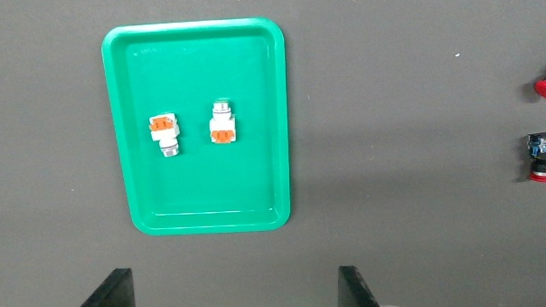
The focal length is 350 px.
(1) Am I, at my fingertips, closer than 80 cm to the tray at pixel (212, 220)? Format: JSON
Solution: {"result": true}
